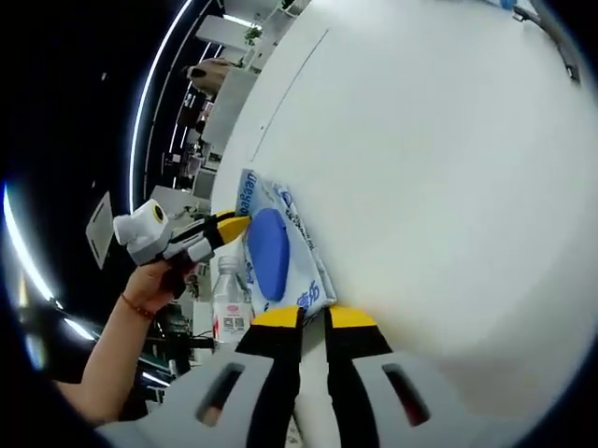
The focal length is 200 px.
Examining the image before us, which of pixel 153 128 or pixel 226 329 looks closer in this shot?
pixel 226 329

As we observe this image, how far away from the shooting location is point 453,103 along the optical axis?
6.9 cm

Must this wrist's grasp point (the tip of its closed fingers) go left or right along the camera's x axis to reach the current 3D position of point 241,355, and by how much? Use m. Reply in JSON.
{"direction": "left", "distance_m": 0.036}

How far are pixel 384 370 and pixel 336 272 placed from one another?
77 millimetres

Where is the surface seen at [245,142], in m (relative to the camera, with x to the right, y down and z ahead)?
(-0.167, -0.195, 0.465)

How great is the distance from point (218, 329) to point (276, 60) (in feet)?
2.299

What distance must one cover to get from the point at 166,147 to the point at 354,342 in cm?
633.3

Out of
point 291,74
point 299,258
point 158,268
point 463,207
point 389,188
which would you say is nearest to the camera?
point 463,207

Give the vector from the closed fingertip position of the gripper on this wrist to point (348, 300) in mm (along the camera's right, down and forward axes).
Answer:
(12, -5, -17)

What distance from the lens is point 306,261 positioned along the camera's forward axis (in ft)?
0.463

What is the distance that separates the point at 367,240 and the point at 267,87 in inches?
19.70

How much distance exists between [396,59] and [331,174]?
110mm

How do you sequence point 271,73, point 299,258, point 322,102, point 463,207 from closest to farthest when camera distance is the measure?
1. point 463,207
2. point 299,258
3. point 322,102
4. point 271,73

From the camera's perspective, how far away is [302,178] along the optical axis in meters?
0.182

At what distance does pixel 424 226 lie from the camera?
0.265 feet

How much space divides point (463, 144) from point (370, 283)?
87 mm

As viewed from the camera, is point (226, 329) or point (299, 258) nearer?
point (299, 258)

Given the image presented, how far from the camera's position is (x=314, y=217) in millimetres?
155

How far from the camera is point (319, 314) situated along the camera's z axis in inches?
5.10

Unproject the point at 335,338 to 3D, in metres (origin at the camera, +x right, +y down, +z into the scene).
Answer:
(0.011, 0.051, 0.071)

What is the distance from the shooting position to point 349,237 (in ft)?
0.394

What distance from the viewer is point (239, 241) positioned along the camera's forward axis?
32.4 centimetres

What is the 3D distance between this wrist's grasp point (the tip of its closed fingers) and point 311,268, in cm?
2.3

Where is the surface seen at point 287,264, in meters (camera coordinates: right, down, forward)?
(-0.019, 0.040, 0.163)

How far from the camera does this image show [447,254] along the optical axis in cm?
6.9

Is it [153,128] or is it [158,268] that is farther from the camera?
[153,128]

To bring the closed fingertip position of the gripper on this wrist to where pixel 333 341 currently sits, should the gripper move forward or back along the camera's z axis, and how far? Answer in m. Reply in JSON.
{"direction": "back", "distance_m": 0.058}
